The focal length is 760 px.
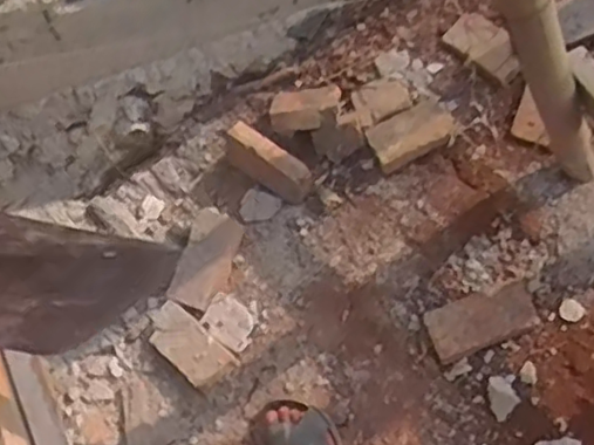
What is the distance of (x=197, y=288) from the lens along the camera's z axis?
1.348 m

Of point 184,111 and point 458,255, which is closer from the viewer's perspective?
point 458,255

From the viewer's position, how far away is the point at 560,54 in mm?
913

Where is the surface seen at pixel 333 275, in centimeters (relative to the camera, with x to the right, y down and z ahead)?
(6.2, 9.1, 129.3)

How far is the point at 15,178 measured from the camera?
1302 millimetres

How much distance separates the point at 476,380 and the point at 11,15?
2.915ft

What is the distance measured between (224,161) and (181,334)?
0.344 metres

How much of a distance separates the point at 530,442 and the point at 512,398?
0.068 meters

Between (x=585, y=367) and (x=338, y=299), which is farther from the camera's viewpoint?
(x=338, y=299)

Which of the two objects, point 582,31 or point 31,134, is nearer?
point 31,134

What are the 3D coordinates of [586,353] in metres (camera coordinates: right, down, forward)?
(0.437, 0.197, 1.145)

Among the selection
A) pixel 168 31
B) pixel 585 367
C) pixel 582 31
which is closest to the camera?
pixel 585 367

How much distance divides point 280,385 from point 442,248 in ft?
1.170

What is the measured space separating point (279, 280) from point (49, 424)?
0.454 metres

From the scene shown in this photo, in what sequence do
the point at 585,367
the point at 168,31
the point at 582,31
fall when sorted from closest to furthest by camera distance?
the point at 585,367 → the point at 168,31 → the point at 582,31

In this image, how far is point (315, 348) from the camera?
1.277 m

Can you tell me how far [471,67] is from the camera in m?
1.350

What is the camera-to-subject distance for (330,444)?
120.6cm

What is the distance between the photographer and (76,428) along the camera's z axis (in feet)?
4.211

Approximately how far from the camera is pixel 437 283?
1281 mm

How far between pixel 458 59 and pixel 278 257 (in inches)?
19.16

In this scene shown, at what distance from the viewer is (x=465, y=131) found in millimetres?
1338

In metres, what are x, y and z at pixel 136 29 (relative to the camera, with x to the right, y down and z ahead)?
(-0.259, -0.310, 1.218)
